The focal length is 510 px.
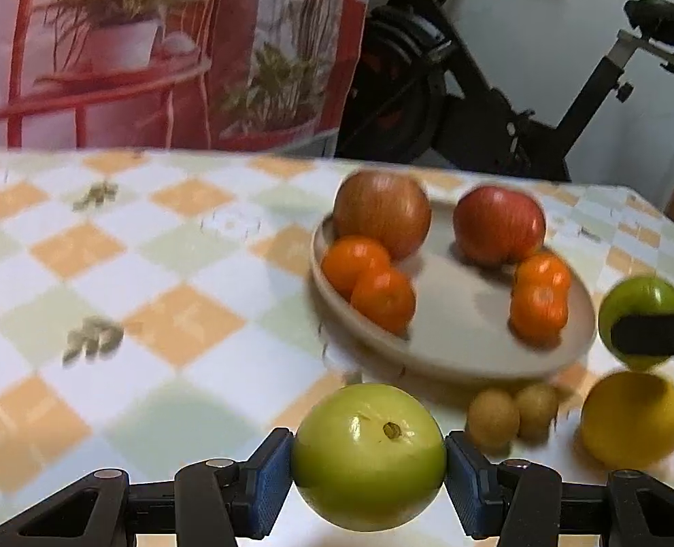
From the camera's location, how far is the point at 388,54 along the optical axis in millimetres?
1319

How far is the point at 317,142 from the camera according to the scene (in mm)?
1368

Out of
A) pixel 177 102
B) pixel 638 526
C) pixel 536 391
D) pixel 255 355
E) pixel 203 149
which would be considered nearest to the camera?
pixel 638 526

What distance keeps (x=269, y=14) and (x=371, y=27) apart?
42.4cm

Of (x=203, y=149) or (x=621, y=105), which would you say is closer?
(x=203, y=149)

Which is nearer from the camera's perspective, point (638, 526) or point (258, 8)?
point (638, 526)

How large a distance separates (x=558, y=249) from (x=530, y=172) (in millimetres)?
899

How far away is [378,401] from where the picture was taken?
0.138 meters

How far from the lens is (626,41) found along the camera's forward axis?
3.175 feet

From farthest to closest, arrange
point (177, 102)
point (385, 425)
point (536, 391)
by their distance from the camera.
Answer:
1. point (177, 102)
2. point (536, 391)
3. point (385, 425)

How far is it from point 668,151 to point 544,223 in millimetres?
1240

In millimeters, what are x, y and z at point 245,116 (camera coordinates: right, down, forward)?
(-205, -353, 1095)

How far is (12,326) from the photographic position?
25.0cm

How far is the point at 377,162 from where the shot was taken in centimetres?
148.9

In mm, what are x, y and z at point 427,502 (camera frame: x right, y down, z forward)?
(25, 63, 130)

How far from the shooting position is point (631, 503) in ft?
0.249

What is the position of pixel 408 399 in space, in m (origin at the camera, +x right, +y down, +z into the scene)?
(0.020, 0.036, 0.143)

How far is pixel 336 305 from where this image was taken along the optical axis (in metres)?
0.276

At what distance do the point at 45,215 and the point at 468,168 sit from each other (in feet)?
3.962

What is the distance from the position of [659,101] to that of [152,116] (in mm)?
1304

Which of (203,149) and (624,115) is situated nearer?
(203,149)

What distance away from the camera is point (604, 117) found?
130.9cm

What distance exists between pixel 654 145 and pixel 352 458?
4.963ft
